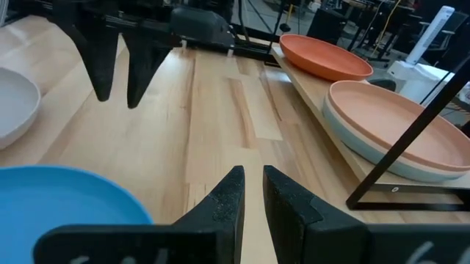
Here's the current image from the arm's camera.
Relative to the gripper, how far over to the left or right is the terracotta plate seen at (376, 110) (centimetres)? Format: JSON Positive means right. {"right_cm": 20.9}
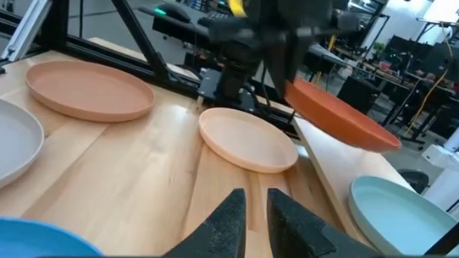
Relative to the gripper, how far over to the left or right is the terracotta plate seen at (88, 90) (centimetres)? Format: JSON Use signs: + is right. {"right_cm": -25.1}
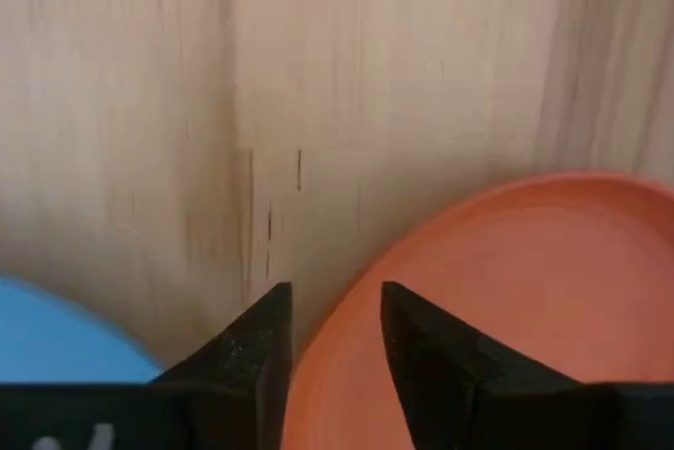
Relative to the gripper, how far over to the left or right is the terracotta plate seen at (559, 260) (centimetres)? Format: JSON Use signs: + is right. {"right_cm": 9.6}
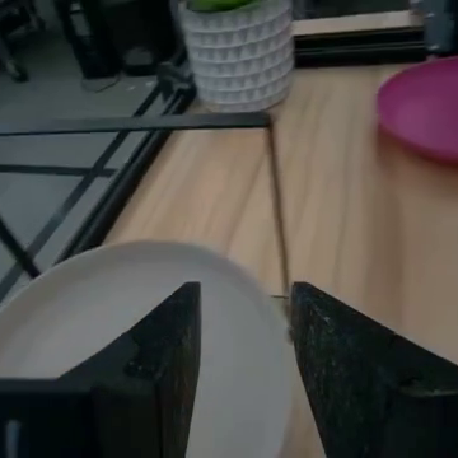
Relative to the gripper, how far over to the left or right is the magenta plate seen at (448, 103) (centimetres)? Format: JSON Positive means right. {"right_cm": 24.3}
